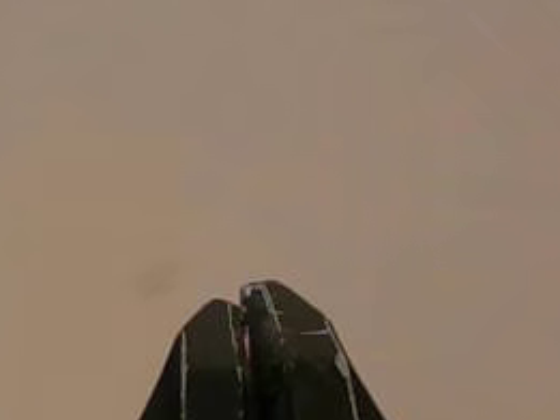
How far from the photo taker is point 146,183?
1.617 ft

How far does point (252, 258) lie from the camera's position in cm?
46.0

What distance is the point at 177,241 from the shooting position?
0.469m

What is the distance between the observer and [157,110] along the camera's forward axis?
0.526 meters

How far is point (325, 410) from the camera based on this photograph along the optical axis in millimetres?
77

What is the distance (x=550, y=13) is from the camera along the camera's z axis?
0.554 meters

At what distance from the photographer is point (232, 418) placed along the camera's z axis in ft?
0.257
